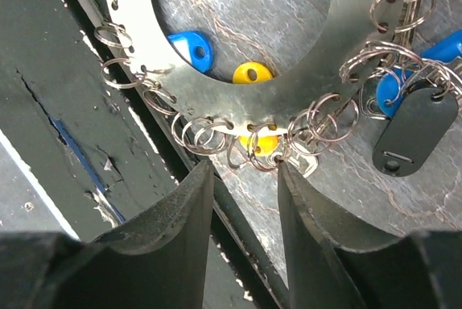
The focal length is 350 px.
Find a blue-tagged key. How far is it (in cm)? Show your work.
Location: (190, 43)
Endpoints: (180, 33), (211, 65)
Span in the image = sqrt((211 - 180)**2 + (65 - 33)**2) = 45 px
Physical span ~ 2.2 cm
Distance = focal length * physical span / span in the image = 350 * 2.2 / 45 = 17.1 cm
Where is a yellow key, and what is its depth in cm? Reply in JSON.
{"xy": [252, 73], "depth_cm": 16.9}
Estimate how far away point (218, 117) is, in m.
0.182
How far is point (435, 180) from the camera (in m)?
0.158
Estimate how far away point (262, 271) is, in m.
0.223
